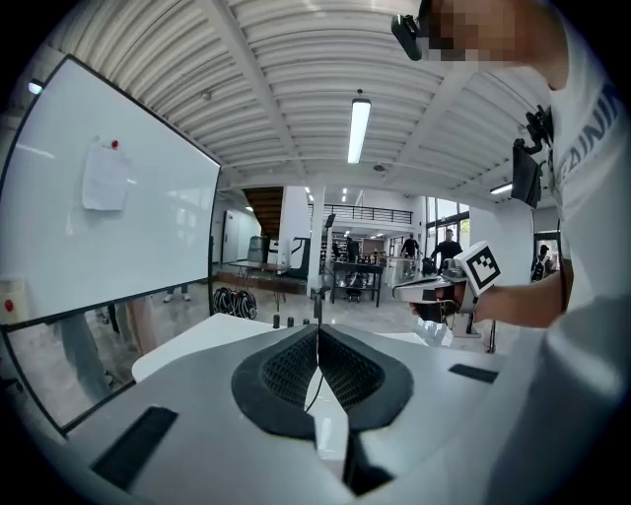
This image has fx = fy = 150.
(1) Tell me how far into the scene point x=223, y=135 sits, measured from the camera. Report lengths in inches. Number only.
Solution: 74.2
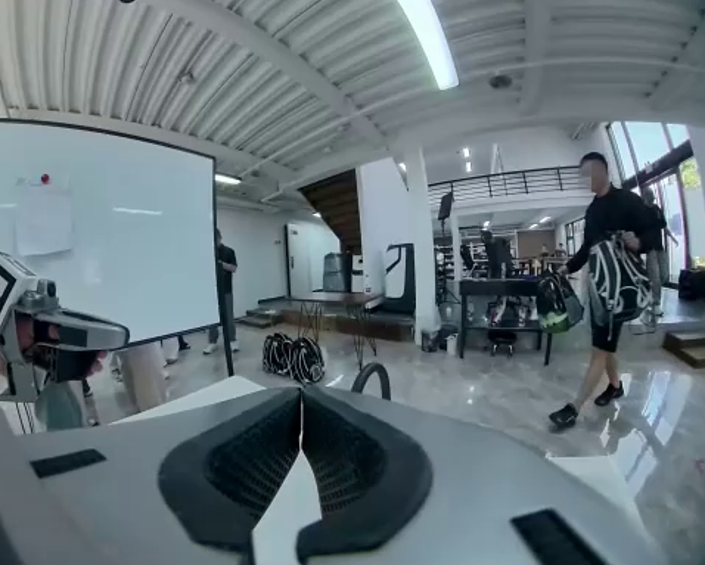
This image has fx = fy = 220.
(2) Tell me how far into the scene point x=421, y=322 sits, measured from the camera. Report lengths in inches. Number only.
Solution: 116.5
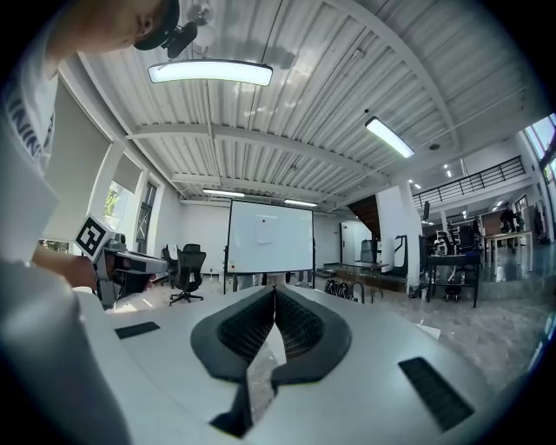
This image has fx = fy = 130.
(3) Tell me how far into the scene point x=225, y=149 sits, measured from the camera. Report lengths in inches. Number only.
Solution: 89.5
